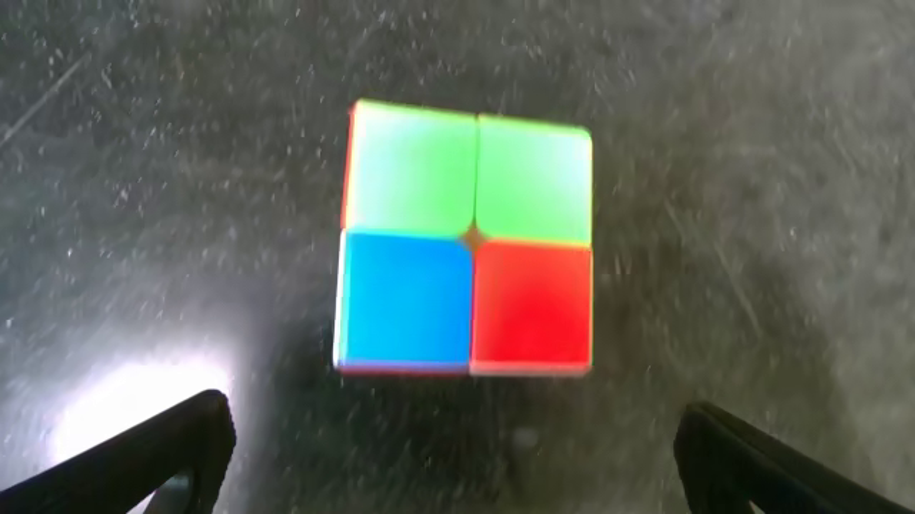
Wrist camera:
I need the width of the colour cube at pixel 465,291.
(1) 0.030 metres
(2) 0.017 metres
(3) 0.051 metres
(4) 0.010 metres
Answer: 3
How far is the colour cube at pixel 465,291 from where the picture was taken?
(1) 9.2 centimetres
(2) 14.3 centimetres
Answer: 1
